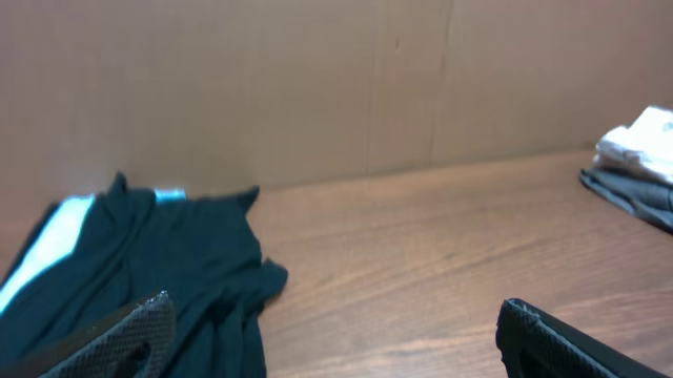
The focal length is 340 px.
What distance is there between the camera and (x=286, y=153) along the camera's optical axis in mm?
644

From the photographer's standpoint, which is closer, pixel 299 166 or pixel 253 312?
pixel 253 312

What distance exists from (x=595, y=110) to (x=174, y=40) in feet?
2.940

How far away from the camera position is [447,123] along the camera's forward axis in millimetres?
706

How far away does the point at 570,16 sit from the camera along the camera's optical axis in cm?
65.1

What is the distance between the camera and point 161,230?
1.740ft

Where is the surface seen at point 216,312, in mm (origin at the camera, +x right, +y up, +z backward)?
(-131, -132, -367)

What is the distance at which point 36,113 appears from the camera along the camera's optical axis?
0.506m

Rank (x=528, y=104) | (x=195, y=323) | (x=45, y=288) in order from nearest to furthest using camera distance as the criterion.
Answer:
(x=195, y=323) → (x=45, y=288) → (x=528, y=104)

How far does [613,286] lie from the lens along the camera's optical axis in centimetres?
45.1

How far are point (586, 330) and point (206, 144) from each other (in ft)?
1.994

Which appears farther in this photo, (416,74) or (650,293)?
(416,74)

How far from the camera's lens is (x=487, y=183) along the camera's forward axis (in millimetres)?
685

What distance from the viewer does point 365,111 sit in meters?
0.640

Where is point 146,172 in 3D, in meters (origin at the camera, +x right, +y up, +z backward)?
(-0.335, 0.030, -0.595)

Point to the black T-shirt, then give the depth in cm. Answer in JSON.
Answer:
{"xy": [158, 261], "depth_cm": 47.3}

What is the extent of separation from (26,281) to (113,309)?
0.403 feet

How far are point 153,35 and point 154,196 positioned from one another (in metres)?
0.264
